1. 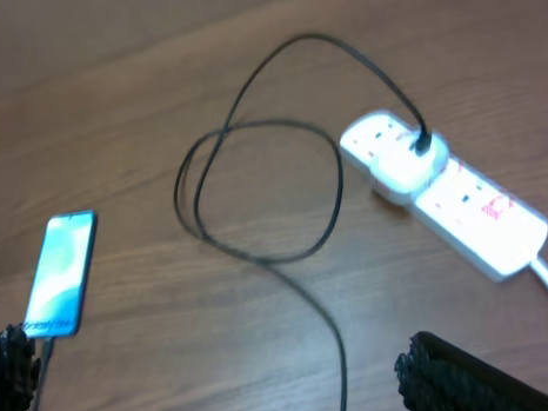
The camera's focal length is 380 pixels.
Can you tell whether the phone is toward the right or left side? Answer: left
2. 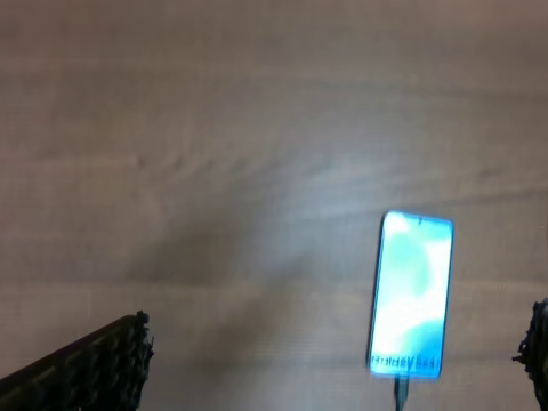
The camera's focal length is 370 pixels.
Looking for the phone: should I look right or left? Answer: right
